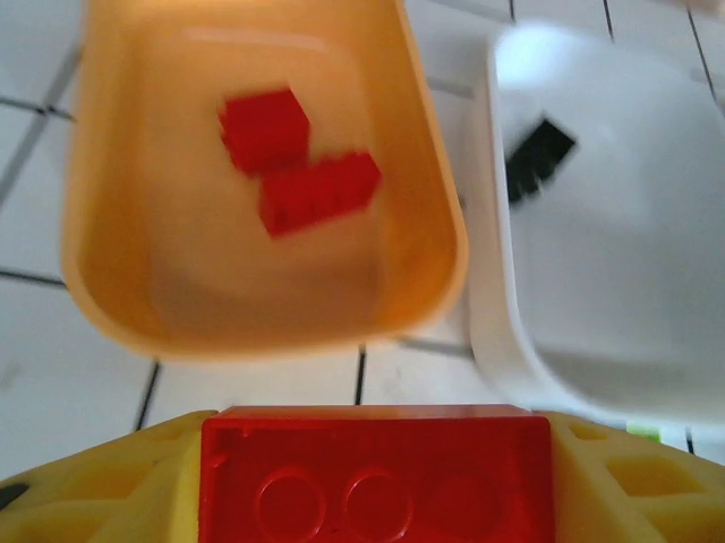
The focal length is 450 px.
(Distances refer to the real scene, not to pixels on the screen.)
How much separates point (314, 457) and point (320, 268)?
0.611 ft

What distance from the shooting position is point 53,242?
8.92 inches

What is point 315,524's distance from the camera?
2.58 inches

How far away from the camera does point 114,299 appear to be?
0.181 meters

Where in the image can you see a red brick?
(378,475)

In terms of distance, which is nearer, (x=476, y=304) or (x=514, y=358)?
(x=514, y=358)

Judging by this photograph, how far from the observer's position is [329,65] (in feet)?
1.010

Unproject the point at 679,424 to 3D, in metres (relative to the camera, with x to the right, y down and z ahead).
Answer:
(0.136, 0.065, 0.190)

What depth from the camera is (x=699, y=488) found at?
52 millimetres

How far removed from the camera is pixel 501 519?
66mm

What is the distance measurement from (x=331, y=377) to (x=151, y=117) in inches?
7.14

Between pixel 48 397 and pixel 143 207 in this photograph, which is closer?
pixel 48 397

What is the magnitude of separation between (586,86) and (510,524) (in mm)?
332

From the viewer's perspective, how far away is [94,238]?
0.588ft

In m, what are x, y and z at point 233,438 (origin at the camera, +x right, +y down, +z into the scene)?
(-0.019, 0.025, 0.069)

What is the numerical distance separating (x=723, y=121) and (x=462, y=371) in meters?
0.232

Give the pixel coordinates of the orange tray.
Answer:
(450, 225)

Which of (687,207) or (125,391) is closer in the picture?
(125,391)

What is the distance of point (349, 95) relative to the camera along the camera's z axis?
30.1 centimetres
